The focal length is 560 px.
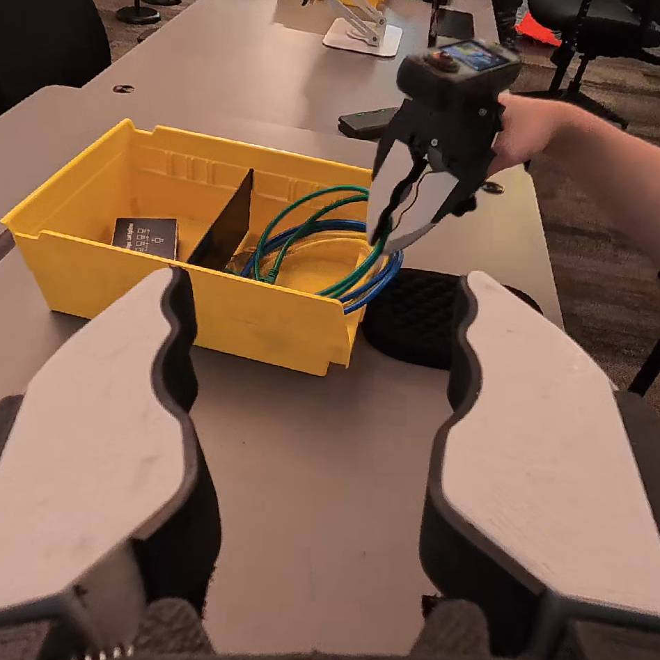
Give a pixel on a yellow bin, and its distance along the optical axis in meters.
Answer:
(266, 323), 0.457 meters

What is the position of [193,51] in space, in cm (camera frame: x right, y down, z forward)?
(-27.9, -56.3, 110.8)

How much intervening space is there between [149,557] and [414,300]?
50.8 cm

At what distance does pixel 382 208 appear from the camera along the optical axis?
47.8cm

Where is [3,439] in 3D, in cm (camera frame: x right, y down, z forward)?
(-4.8, 1.6, 8.2)

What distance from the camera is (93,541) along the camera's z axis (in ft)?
0.224

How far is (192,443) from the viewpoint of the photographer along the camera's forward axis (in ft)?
0.266

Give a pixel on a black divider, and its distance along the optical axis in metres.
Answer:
[227, 221], 0.546 metres

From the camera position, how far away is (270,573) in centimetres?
37.5

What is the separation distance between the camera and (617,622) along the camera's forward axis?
0.201ft

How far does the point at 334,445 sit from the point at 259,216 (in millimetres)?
290

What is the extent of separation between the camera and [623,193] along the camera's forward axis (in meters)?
0.468

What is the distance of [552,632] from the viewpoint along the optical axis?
0.063m

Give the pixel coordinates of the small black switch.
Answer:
(147,237)

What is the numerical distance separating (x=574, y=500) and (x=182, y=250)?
0.572 meters

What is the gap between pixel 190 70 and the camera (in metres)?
1.035
